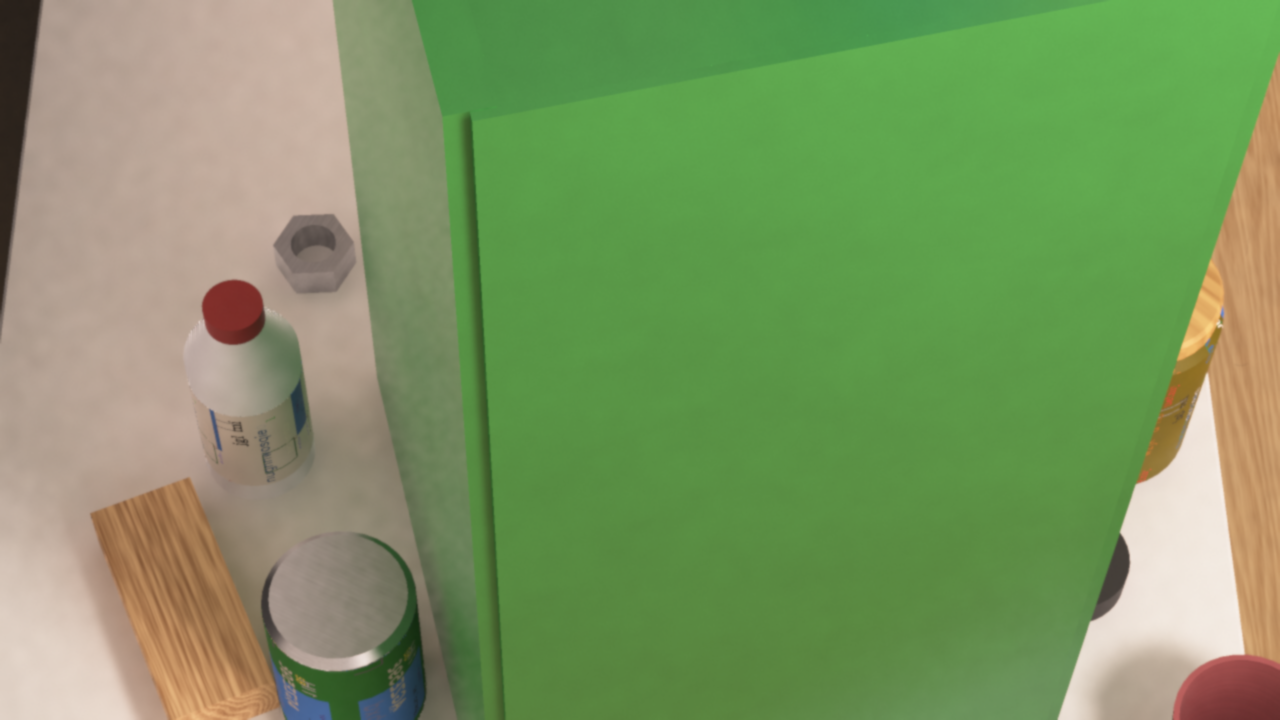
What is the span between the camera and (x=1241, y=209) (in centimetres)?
255.0

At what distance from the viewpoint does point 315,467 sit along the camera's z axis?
5.043 ft

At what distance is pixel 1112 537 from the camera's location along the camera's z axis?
124.9 cm

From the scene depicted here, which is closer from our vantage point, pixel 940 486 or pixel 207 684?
pixel 940 486

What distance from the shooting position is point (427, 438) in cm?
125.0

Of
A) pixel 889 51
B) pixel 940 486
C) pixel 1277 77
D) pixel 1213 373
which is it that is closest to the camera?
pixel 889 51

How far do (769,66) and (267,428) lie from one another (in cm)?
63.4

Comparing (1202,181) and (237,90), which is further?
(237,90)

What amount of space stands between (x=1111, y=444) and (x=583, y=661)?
23.8 centimetres

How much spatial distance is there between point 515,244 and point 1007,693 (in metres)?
0.51

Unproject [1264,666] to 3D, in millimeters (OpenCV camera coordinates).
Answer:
(299, 147, 1385)

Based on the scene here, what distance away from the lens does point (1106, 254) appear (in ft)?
3.40

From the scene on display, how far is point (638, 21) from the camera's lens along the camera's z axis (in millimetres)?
898

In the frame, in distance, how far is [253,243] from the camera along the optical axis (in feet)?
5.29

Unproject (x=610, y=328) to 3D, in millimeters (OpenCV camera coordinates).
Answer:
(-10, -11, 996)

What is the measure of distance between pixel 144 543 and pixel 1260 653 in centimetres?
114.0

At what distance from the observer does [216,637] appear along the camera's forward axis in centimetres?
145.0

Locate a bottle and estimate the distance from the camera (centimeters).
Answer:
(249, 394), 143.9 centimeters

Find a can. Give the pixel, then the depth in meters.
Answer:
(344, 631), 1.365 meters
